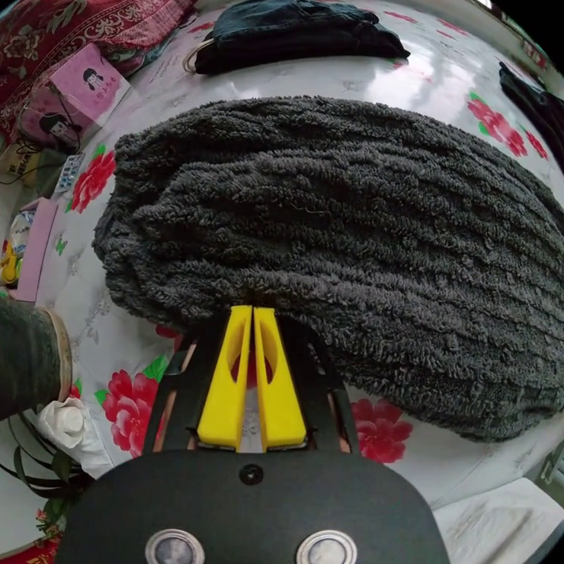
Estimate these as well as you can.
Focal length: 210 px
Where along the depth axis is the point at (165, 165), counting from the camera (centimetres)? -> 14.1 cm
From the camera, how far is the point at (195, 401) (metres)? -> 0.062 m
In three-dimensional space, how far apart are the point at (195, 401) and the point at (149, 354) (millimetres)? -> 160 mm
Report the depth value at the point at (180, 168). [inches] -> 5.7 in
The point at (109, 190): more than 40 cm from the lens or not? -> no
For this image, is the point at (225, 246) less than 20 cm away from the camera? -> yes
